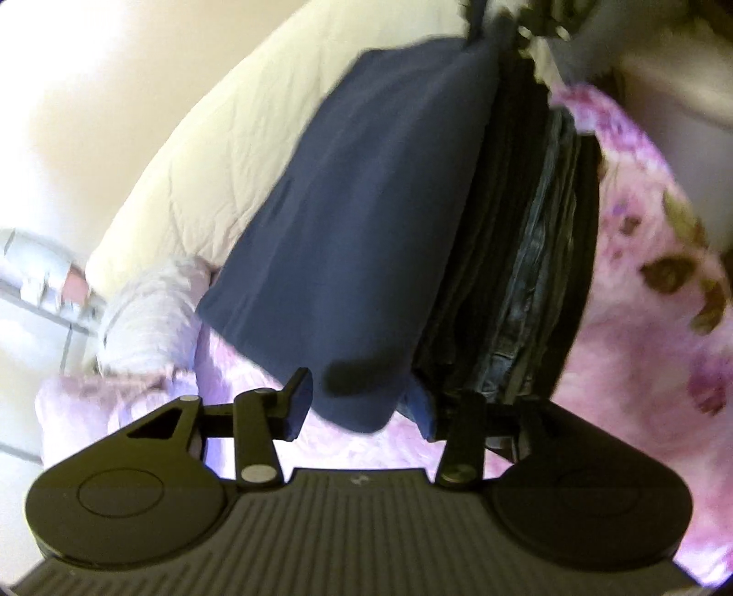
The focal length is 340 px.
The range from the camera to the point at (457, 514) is 5 centimetres.
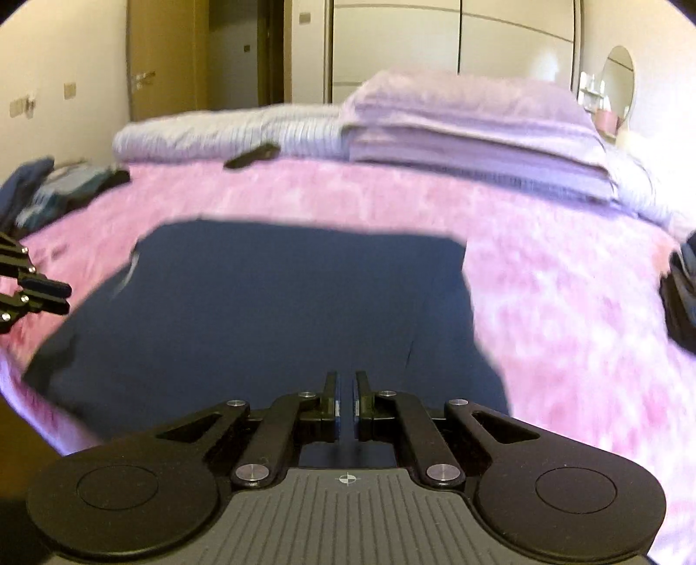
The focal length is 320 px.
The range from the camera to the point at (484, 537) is 4 centimetres.
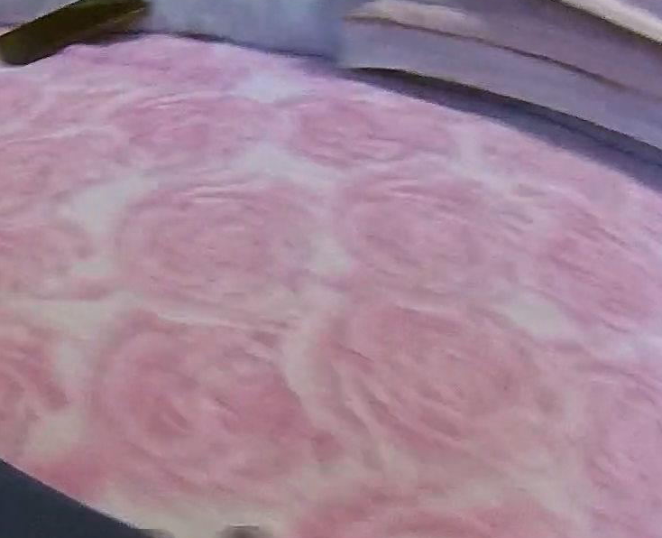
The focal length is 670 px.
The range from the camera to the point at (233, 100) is 56 centimetres.
